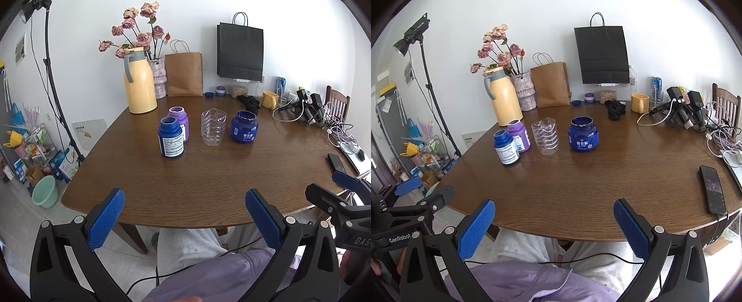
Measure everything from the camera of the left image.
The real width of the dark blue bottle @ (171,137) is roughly 5.9 cm.
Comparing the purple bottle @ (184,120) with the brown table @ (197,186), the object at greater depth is the purple bottle.
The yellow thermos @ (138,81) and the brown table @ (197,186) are 49.0 cm apart.
